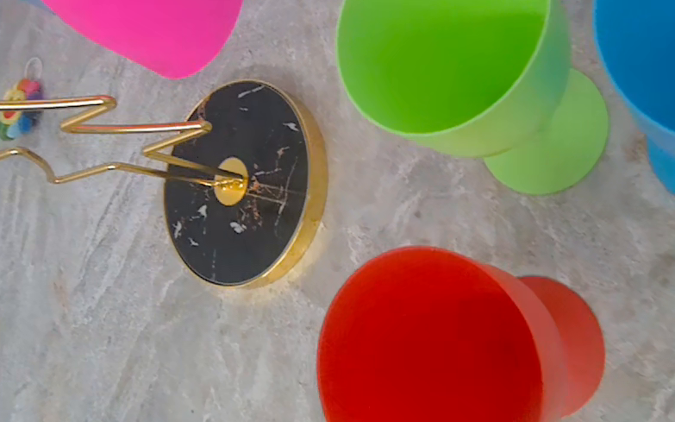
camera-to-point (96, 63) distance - 60 centimeters
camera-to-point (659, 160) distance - 31 centimeters
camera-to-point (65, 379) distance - 57 centimeters
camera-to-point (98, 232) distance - 57 centimeters
